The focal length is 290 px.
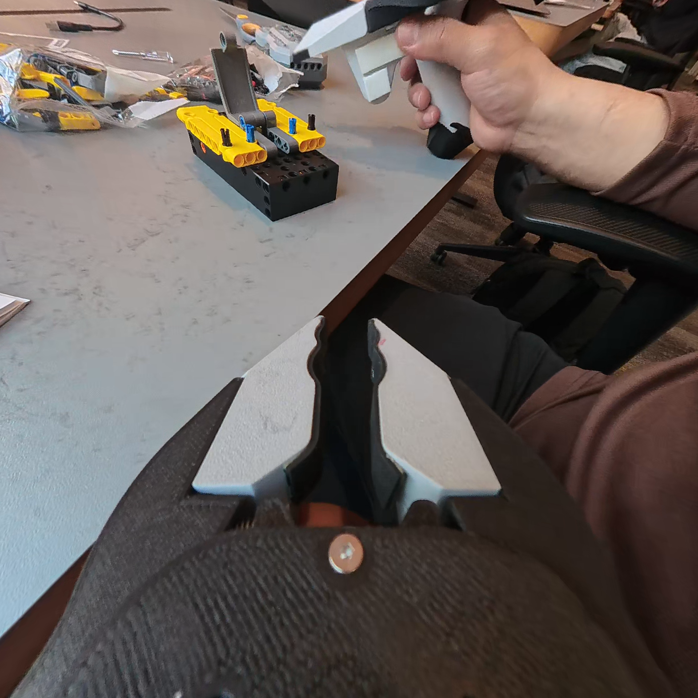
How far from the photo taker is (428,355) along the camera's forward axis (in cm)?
25.7

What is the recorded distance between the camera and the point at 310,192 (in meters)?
0.20

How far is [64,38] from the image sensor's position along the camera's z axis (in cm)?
33.9

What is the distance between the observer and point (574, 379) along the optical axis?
0.841 ft

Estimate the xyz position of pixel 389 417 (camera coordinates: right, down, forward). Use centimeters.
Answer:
(1.1, 1.9, 8.1)

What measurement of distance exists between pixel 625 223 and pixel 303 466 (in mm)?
325

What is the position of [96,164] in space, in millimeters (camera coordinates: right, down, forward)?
(-175, -128, 204)

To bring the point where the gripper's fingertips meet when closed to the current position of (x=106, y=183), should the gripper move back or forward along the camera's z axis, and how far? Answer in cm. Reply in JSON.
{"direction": "forward", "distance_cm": 4.0}

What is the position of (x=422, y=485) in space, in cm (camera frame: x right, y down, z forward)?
(1.6, 3.0, 6.5)

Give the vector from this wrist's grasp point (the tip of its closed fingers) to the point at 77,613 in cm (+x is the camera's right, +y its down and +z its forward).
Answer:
(-4.3, 5.7, -10.6)

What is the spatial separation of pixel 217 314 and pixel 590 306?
0.75 m

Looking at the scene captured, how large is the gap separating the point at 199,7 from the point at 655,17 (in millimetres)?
3012

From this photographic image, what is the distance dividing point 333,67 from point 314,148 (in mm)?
343

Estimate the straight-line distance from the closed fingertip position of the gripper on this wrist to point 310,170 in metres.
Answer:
0.11

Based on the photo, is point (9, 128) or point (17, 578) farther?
point (9, 128)

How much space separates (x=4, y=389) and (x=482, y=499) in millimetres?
166

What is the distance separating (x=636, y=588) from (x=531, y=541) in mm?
85

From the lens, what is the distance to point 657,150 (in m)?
0.23

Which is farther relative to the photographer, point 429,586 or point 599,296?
point 599,296

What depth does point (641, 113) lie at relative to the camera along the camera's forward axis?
226 millimetres

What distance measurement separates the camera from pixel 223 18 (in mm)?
509

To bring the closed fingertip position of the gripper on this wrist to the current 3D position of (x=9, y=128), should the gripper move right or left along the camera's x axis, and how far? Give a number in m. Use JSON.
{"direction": "left", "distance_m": 0.248}

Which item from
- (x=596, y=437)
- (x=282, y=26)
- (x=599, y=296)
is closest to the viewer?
(x=596, y=437)

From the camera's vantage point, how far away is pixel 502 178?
88.6cm

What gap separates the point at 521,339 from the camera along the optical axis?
11.24 inches

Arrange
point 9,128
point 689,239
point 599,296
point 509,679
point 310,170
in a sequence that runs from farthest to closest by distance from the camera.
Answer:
point 599,296 > point 689,239 > point 9,128 > point 310,170 > point 509,679

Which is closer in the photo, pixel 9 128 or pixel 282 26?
pixel 9 128
